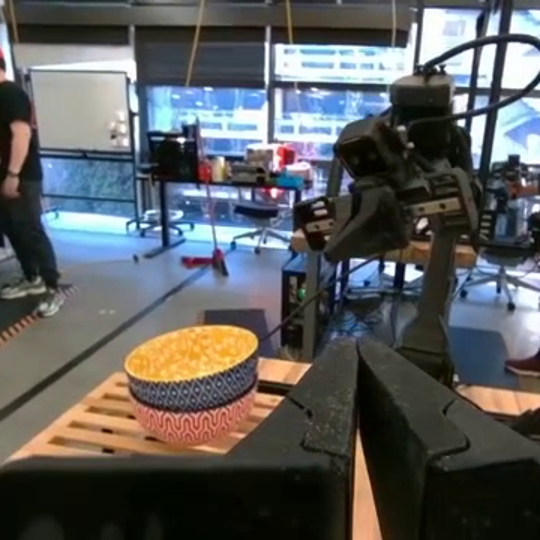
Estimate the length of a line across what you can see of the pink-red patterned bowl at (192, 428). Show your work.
Real span ≈ 10.0 cm
Edge pixels: (139, 422), (249, 410)
Span in the image = √((249 - 139)² + (422 - 410)²) = 111 px
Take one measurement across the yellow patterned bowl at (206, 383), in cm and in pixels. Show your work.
Real span ≈ 12.5 cm
Edge pixels: (125, 369), (257, 369)
Span in the image = 257 - 125 = 132 px
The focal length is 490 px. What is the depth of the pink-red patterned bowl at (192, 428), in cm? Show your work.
Depth = focal length × real span / span in the image = 490 × 10.0 / 111 = 44.1 cm
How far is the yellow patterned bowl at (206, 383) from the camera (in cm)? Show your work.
Depth = focal length × real span / span in the image = 490 × 12.5 / 132 = 46.4 cm
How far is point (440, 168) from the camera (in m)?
0.49
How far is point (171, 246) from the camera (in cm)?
474.7
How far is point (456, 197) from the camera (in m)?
0.48
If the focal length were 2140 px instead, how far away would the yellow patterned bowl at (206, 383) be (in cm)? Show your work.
Depth = focal length × real span / span in the image = 2140 × 12.5 / 132 = 202.7 cm
